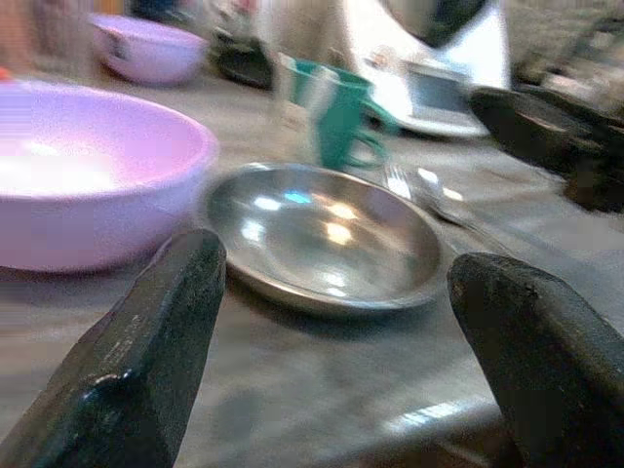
Prompt: ok so the spot at pixel 359,184 and the spot at pixel 108,273, which one is further away from the camera in this shot
Response: the spot at pixel 359,184

Prompt: how far away is the spot at pixel 195,136 from the spot at pixel 164,255
Response: roughly 172 mm

Prompt: The spot at pixel 525,288 is how far from the camera?
Response: roughly 75 mm

